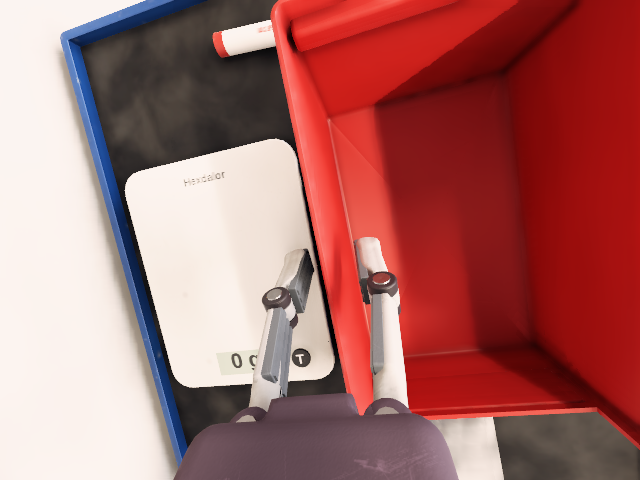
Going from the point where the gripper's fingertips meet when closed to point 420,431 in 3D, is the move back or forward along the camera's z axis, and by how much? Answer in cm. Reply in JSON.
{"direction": "back", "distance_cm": 8.3}

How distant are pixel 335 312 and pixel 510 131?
0.200 meters

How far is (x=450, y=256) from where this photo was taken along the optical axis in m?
0.216

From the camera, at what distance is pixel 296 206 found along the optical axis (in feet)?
0.710

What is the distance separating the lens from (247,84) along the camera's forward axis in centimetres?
22.6

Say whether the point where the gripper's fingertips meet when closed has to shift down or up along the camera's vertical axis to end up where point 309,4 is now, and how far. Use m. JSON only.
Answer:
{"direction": "up", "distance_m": 0.108}

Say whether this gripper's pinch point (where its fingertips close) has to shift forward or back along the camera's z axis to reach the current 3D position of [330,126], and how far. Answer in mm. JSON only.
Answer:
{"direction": "forward", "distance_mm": 88}

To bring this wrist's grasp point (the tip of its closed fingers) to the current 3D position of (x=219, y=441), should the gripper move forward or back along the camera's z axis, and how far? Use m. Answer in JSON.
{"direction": "back", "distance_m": 0.076}

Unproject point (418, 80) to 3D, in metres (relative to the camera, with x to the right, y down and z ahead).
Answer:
(0.070, -0.114, 0.181)

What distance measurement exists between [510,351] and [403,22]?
25.0 centimetres

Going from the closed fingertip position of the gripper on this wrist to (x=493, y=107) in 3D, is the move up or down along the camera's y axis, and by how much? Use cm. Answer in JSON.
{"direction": "up", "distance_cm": 11.8}

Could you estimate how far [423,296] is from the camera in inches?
8.82

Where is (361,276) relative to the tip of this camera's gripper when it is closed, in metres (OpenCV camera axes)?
(0.011, -0.001, -0.022)

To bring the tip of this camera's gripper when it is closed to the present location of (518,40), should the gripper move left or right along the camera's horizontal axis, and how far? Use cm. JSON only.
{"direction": "right", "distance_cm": 11.5}

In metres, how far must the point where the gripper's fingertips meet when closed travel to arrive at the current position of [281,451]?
0.085

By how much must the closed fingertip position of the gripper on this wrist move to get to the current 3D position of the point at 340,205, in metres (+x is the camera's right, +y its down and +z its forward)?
(0.011, -0.044, 0.079)

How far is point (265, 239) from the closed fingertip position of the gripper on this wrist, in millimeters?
112

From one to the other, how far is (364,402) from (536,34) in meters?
0.240

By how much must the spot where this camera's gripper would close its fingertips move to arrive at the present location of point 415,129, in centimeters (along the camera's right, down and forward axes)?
(7.1, -10.6, 7.8)

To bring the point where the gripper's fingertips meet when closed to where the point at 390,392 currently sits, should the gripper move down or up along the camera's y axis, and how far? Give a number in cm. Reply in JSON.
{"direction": "down", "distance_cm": 2.4}
